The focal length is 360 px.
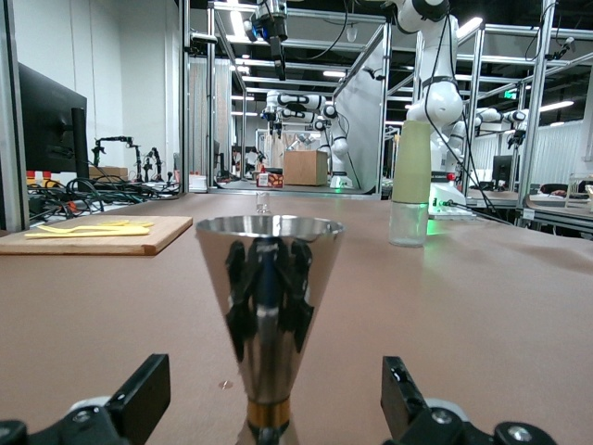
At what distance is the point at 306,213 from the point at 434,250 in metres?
0.552

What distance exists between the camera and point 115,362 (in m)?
0.243

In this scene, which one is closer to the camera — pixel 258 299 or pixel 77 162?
pixel 258 299

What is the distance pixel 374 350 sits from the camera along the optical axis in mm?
274

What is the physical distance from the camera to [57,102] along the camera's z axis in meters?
1.262

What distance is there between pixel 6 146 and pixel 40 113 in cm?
69.7

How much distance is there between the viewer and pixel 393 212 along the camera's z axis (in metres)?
0.696

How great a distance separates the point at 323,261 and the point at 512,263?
54.4 centimetres

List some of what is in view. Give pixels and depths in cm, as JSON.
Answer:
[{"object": "shiny metal cup", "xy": [269, 306], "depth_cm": 13.1}]

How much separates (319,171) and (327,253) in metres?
3.291

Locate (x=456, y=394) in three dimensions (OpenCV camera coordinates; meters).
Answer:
(0.098, 0.105, 0.223)

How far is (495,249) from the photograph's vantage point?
668 mm

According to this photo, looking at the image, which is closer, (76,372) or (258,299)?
(258,299)

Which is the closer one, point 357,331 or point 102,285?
point 357,331

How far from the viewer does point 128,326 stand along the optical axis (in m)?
0.299

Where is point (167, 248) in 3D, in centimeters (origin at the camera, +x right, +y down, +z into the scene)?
(-21.6, 3.7, 58.3)

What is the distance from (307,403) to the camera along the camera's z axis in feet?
0.686

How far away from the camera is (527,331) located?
319 millimetres
